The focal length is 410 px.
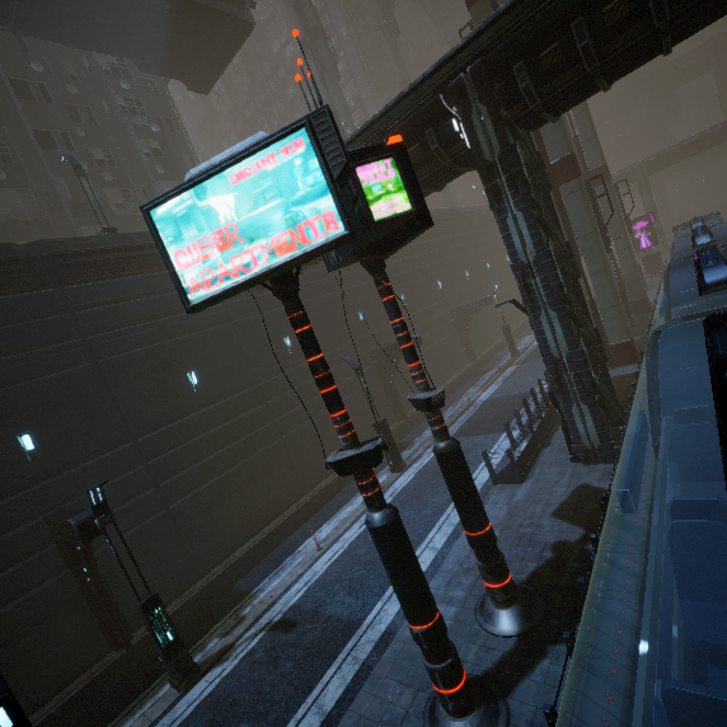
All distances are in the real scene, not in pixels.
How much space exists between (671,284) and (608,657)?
12.2m

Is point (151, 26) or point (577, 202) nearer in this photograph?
point (577, 202)

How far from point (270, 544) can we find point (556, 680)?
38.2 ft

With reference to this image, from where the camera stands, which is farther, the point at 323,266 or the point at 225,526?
the point at 323,266

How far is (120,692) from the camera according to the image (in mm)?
10556

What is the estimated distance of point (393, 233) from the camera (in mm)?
7408

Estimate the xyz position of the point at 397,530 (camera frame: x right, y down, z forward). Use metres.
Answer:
(0.51, 2.58, 6.18)

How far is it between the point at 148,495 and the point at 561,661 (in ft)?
44.7

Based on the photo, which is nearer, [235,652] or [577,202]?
[235,652]

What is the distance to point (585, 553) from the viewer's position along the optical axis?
30.6 ft

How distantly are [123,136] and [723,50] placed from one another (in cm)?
10320

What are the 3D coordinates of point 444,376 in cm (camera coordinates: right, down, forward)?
(632, 113, 3236)

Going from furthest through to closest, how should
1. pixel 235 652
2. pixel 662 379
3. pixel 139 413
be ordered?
1. pixel 139 413
2. pixel 235 652
3. pixel 662 379

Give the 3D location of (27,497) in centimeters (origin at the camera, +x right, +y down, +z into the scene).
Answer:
(-1036, 414, 1203)

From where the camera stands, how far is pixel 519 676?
23.2ft

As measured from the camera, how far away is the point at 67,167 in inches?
965

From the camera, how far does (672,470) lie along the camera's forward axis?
25.1 feet

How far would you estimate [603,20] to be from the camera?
940cm

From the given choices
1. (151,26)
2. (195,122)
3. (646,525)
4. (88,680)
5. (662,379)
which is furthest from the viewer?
(195,122)

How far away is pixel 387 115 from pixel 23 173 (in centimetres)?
2432

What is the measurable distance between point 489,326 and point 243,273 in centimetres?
3845

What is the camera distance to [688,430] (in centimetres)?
495

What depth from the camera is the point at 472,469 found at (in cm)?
1561
